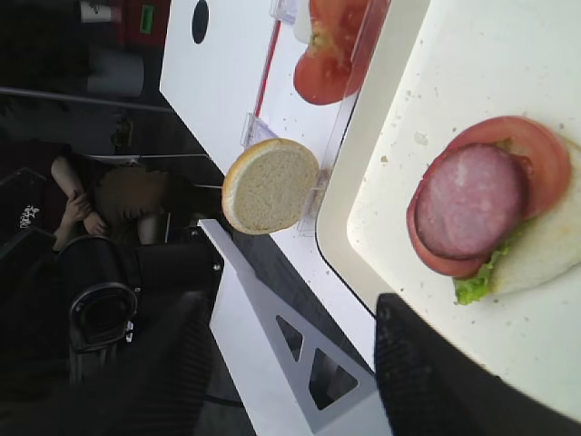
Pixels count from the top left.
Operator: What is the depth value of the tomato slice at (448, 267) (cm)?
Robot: 23.2
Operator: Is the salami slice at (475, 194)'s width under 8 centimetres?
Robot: yes
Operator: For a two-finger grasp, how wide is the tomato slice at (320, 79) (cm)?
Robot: 4.0
